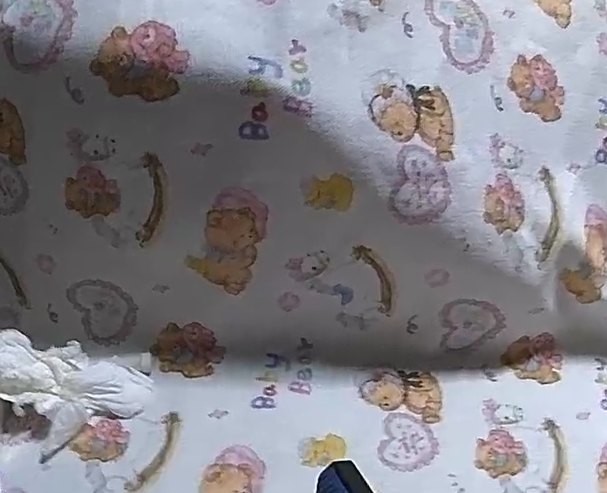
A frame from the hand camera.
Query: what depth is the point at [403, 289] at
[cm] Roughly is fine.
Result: About 22cm
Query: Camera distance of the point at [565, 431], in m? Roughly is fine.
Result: About 0.21m
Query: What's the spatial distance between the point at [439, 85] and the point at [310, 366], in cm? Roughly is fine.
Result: About 13cm
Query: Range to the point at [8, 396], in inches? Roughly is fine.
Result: About 7in
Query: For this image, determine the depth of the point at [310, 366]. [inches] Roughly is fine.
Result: About 9in
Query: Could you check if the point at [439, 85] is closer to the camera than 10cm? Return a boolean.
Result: False
